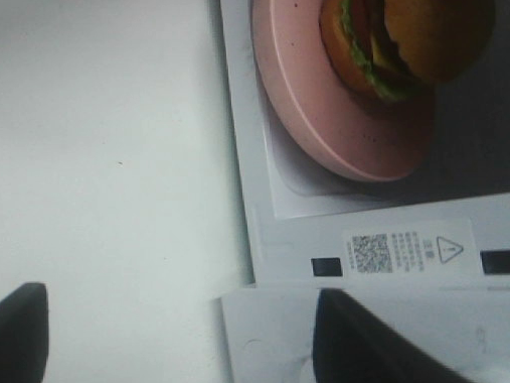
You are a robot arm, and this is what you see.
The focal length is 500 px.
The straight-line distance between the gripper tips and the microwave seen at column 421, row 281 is 15.3 cm.
